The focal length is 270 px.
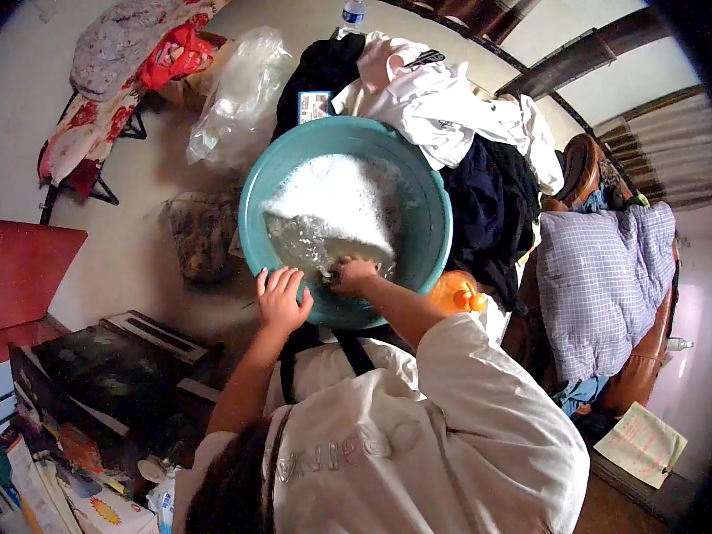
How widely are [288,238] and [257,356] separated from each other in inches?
10.07

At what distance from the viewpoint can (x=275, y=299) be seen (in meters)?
0.440

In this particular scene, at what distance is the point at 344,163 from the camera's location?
1.989 feet

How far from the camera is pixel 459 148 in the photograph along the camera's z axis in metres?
0.506

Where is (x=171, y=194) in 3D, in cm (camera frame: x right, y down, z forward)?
(-86.8, -36.0, 105.3)

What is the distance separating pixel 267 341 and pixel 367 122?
1.464ft

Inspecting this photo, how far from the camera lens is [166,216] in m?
1.000

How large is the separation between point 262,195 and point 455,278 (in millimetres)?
420

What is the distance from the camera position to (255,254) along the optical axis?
1.542 ft

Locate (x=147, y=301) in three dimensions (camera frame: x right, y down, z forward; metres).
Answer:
(-0.966, 0.150, 0.989)

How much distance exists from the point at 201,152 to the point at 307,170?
1.622 ft

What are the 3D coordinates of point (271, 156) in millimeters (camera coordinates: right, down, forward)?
(-157, -212, 473)

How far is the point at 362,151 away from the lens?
574mm

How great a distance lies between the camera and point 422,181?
56.1 cm

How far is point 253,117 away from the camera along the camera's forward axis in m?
0.676

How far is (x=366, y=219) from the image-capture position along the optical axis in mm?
636

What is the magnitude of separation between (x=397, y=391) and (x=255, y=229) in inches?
14.93
